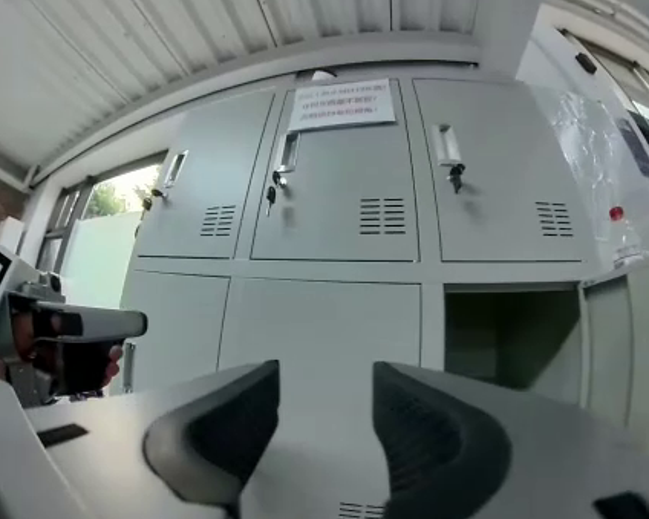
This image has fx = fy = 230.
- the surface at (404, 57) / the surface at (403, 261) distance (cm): 139.6
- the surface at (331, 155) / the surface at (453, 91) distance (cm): 31.2
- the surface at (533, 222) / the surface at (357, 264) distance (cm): 28.9
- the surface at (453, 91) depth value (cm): 38.7
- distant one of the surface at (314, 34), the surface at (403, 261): surface at (314, 34)
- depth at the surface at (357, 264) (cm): 32.8
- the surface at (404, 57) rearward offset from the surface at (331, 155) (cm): 63.1
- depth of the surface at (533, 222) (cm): 29.0
